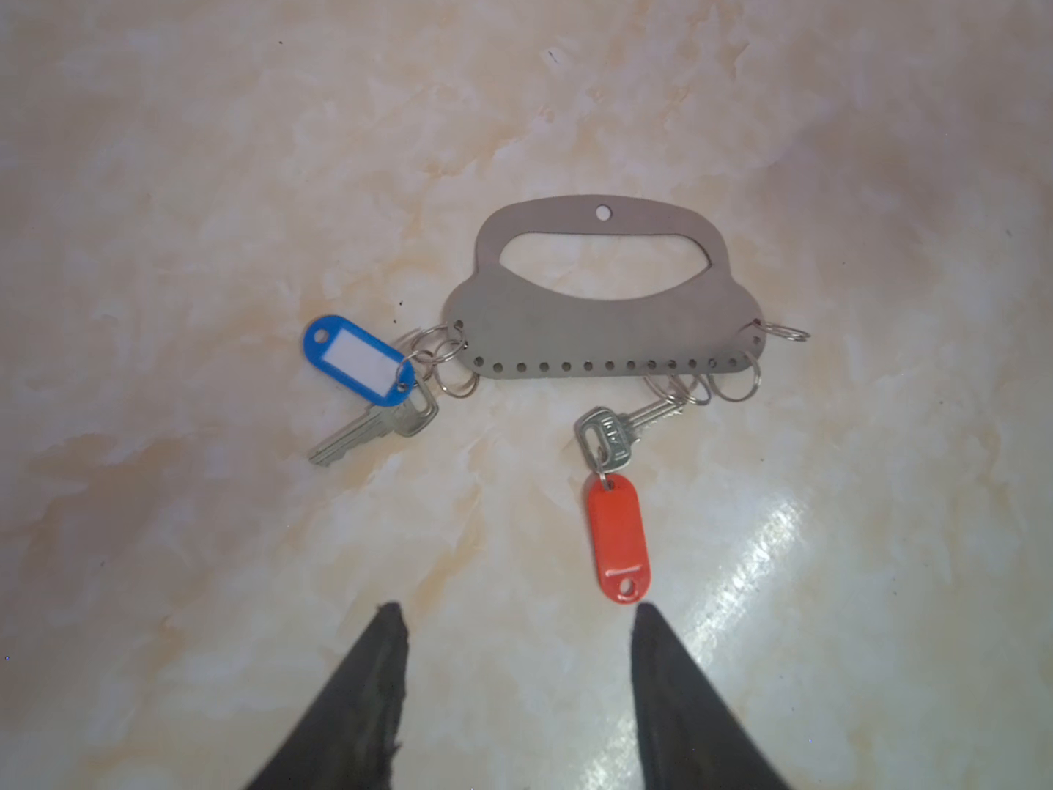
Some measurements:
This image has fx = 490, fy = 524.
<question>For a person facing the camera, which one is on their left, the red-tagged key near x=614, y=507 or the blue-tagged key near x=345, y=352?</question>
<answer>the red-tagged key</answer>
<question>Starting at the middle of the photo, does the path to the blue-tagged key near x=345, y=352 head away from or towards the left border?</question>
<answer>towards</answer>
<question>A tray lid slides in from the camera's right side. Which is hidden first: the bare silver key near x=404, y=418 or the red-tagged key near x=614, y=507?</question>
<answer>the red-tagged key</answer>
